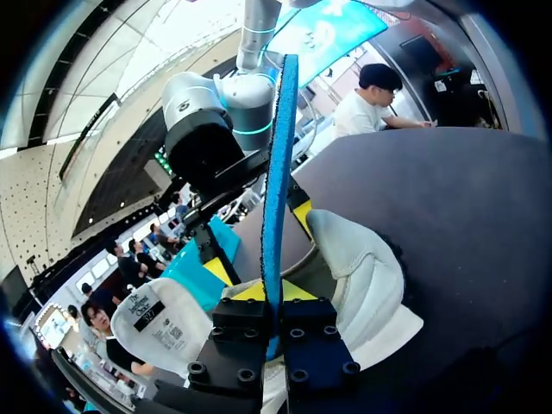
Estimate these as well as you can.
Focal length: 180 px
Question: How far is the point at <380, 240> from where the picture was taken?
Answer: 10.1 cm

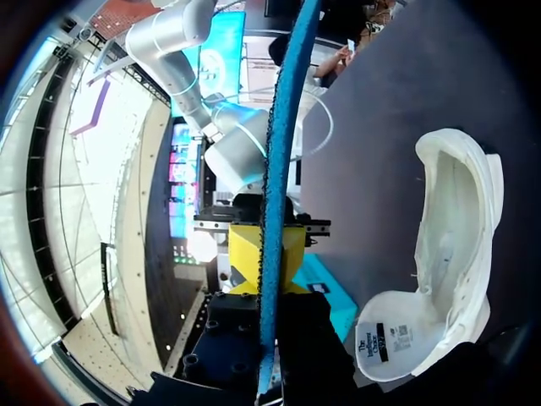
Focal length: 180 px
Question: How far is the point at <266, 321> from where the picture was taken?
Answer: 5.9 cm

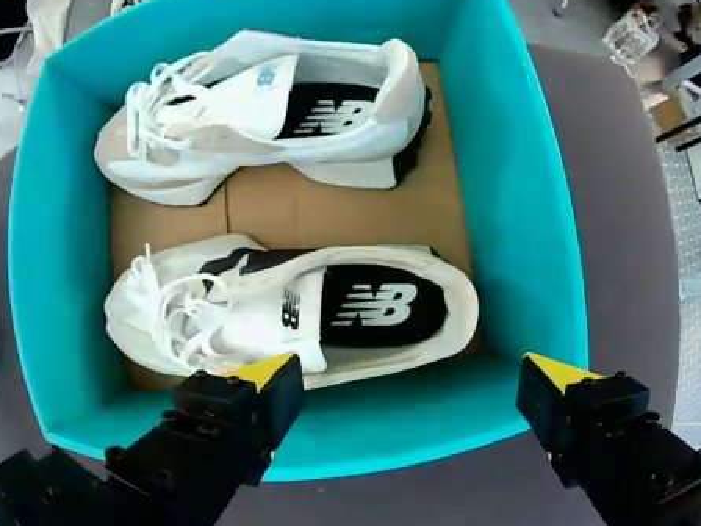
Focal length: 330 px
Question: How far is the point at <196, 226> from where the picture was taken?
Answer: 27.5 cm

